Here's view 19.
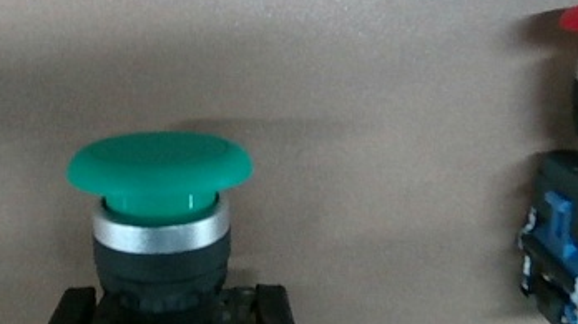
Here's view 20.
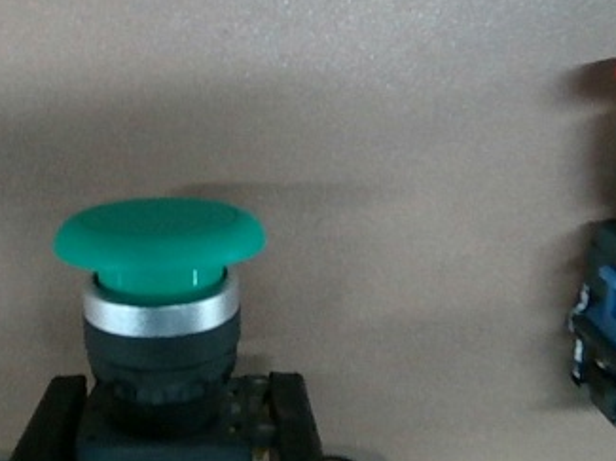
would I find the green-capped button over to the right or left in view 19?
Left
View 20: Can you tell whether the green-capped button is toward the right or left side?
Left
